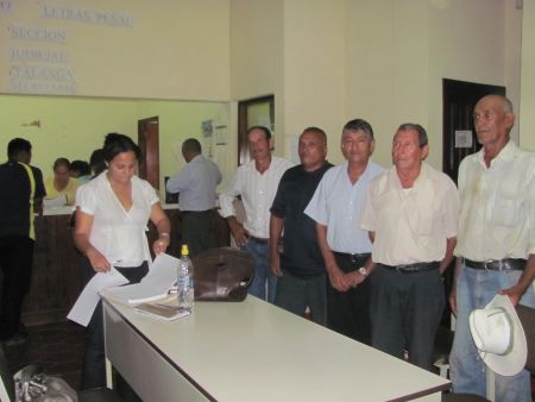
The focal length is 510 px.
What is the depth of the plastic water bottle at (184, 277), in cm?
233.6
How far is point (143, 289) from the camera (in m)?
2.549
